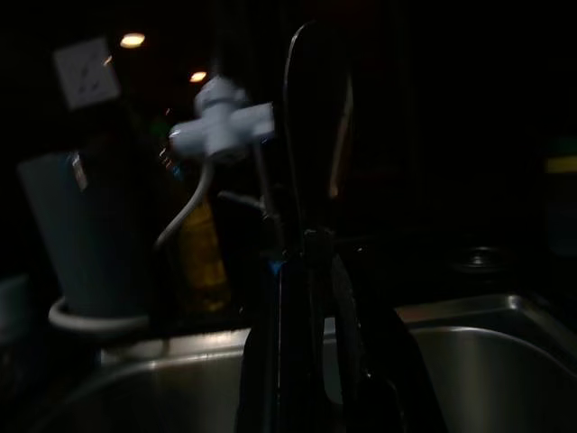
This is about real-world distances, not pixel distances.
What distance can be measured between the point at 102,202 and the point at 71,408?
0.230 meters

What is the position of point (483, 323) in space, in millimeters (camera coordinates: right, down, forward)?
(198, 113, 364)

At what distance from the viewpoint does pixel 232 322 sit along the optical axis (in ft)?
1.466

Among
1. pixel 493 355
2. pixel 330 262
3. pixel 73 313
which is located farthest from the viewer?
pixel 73 313

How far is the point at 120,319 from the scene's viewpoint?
0.430 meters

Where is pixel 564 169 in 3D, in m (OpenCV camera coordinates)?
(0.310, -0.047, 0.405)

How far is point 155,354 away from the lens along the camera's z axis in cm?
44.1

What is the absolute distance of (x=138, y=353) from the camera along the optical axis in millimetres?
444

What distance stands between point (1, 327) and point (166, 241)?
0.267 meters

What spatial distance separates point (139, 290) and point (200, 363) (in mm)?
125

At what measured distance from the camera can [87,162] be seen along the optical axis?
16.54 inches

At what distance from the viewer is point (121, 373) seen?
0.431 m

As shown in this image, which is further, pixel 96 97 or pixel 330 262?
pixel 96 97

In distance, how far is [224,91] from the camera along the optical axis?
292 mm

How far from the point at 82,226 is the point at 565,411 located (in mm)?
503

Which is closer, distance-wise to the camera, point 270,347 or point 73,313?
point 270,347

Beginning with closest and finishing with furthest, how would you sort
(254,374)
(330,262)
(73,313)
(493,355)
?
(254,374)
(330,262)
(493,355)
(73,313)

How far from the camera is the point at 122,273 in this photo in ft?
1.487

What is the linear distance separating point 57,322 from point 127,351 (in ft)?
0.285

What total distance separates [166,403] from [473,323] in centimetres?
34.8

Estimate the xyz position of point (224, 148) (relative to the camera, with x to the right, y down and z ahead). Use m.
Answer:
(-0.054, -0.053, 0.305)

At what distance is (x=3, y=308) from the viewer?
508 millimetres
